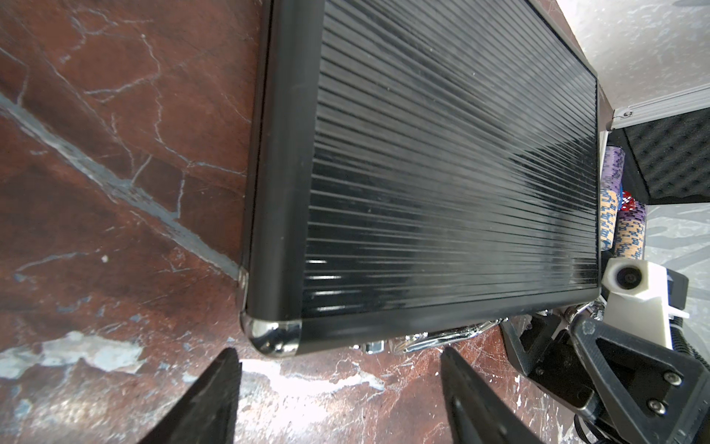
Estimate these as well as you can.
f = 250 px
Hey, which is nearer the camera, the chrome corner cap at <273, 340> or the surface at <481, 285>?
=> the chrome corner cap at <273, 340>
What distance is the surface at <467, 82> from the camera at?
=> 0.135 m
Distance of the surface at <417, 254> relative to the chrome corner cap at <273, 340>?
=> 0.065 m
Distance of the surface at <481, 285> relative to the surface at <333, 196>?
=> 0.098 m
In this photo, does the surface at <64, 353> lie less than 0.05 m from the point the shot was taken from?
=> no
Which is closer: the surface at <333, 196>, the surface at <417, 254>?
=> the surface at <333, 196>
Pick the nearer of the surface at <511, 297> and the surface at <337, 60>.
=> the surface at <337, 60>
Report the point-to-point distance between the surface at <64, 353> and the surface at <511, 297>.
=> 0.216 m
